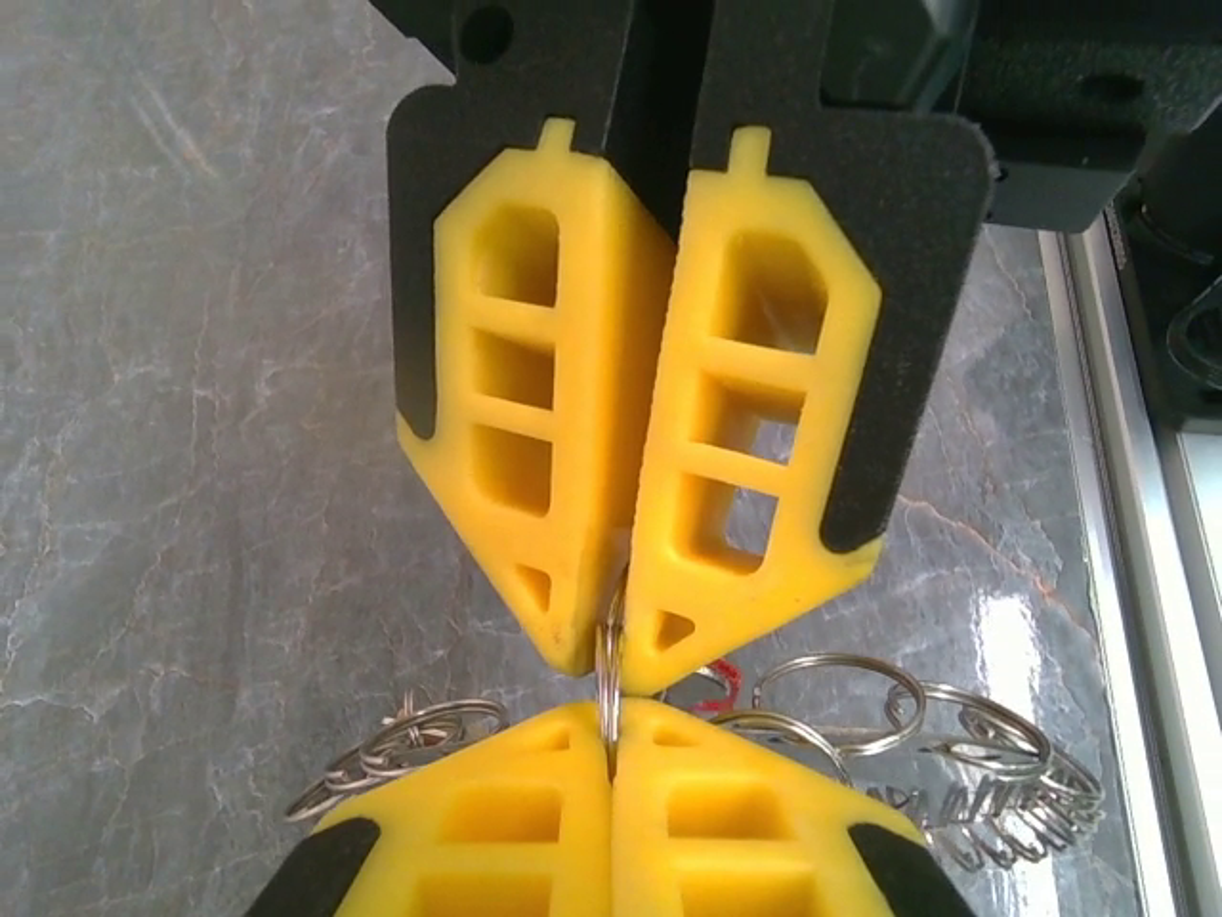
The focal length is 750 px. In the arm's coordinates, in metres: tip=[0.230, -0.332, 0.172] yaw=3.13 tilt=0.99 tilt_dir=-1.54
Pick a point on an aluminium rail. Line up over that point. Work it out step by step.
Aluminium rail: pixel (1127, 478)
Spot straight below the gripper: (655, 837)
Error right in the image ≈ 0.177 m
Error up in the image ≈ 0.115 m
Image right, in the arm's axes = (cos(yaw), sin(yaw)) = (cos(3.13), sin(3.13)) = (-1.000, 0.012)
Image up, in the arm's axes = (-sin(yaw), cos(yaw)) = (-0.012, -1.000)
Move = error right × image right + error up × image up = 0.177 × (-1.000, 0.012) + 0.115 × (-0.012, -1.000) = (-0.178, -0.113) m
Target = tip + move = (0.230, -0.332) + (-0.178, -0.113) = (0.052, -0.445) m
Distance to move = √((-0.178)² + (-0.113)²) = 0.211 m
Lined up before moving (within 0.02 m)? 0.211 ≥ 0.02, so no
